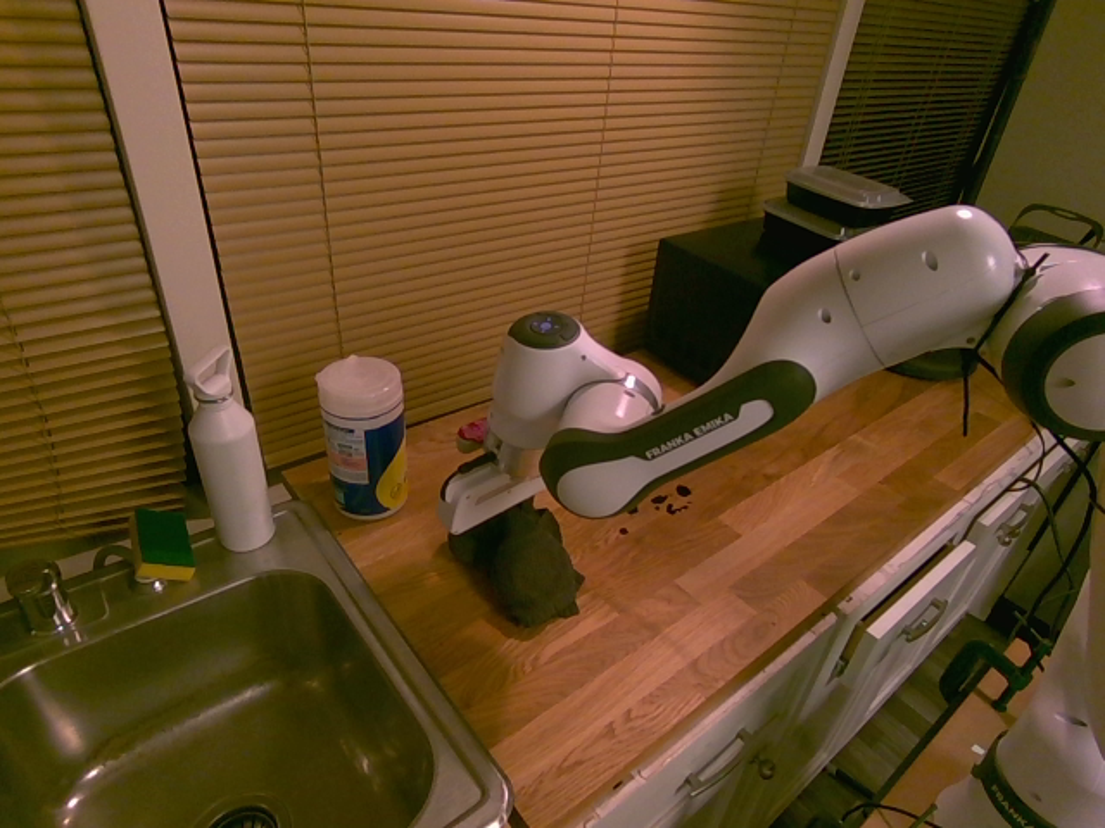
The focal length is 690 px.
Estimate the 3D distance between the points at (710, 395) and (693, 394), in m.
0.020
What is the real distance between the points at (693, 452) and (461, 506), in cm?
28.1
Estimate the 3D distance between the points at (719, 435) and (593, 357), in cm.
15.7
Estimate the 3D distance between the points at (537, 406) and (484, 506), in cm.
16.0
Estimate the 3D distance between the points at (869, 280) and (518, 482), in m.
0.435
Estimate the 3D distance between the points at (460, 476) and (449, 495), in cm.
2.7
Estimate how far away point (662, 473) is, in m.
0.608
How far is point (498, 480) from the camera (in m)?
0.767
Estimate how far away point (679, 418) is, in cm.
57.7
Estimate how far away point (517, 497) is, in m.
0.820
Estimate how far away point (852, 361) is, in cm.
55.3
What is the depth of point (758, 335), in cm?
56.6
